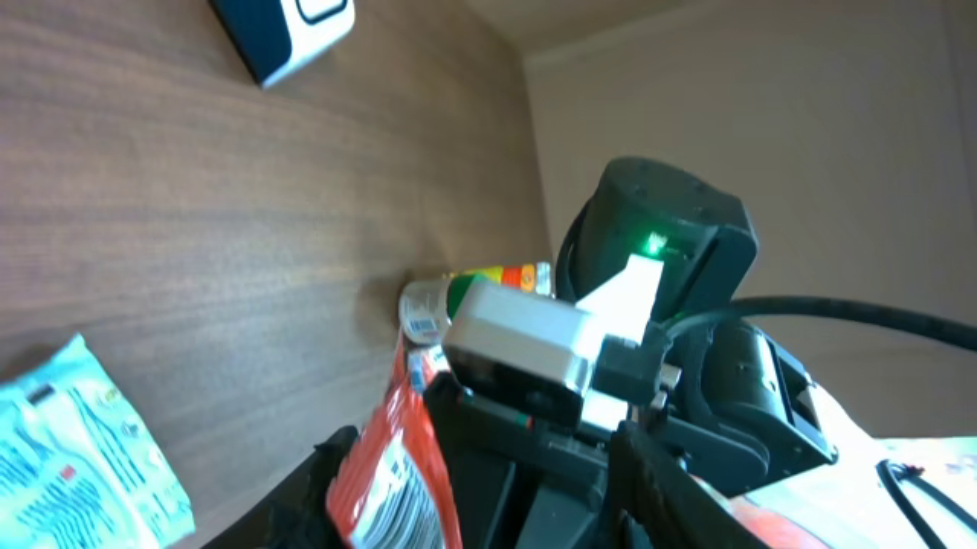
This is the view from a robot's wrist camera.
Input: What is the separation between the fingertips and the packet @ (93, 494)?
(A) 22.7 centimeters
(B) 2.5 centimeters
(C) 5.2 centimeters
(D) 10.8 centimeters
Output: A
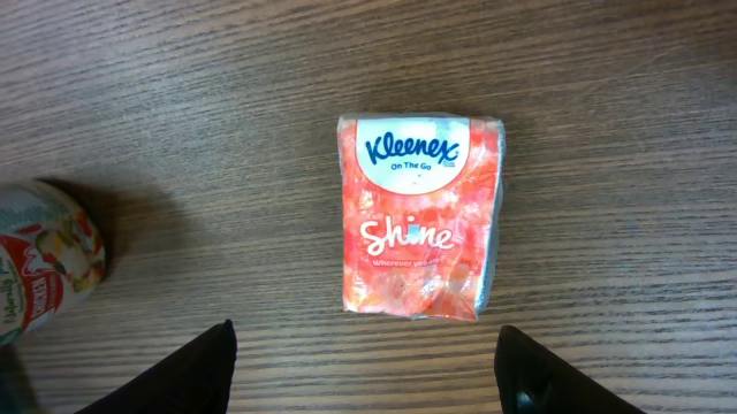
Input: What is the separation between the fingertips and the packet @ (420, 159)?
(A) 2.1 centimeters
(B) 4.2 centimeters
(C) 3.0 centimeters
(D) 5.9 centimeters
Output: D
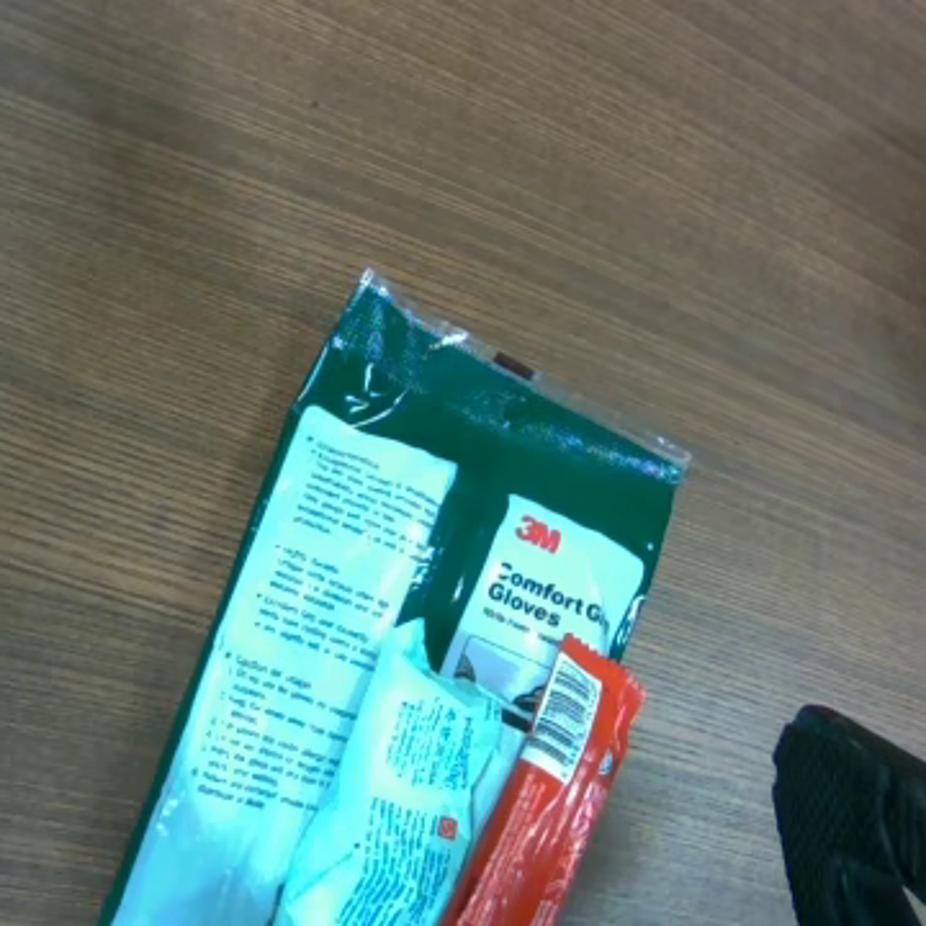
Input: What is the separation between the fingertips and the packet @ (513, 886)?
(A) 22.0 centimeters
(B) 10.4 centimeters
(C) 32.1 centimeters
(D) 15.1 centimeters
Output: D
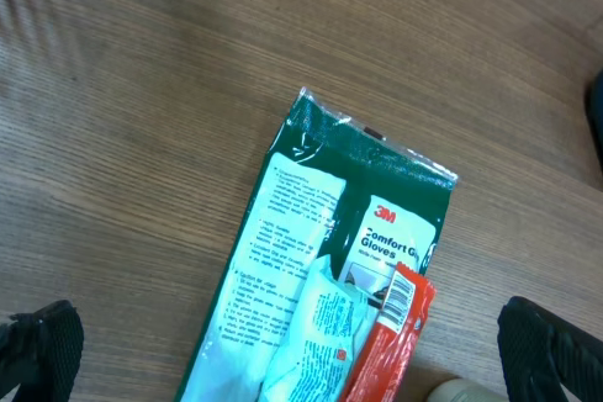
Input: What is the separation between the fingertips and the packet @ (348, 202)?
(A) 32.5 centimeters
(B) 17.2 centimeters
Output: B
